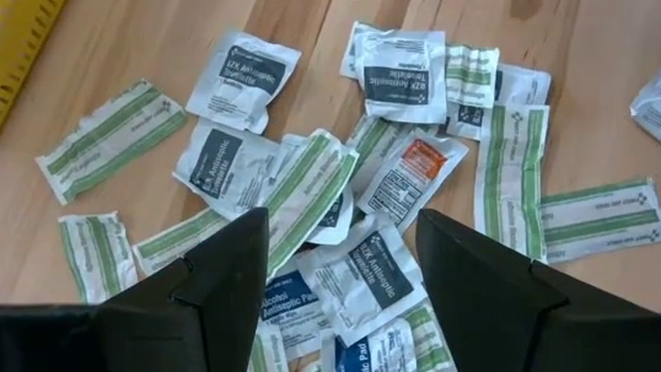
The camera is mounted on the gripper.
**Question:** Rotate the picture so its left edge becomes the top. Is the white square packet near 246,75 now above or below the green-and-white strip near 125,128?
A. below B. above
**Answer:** A.

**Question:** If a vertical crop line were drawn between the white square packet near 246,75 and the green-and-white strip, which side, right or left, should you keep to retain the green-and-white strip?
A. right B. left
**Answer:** B.

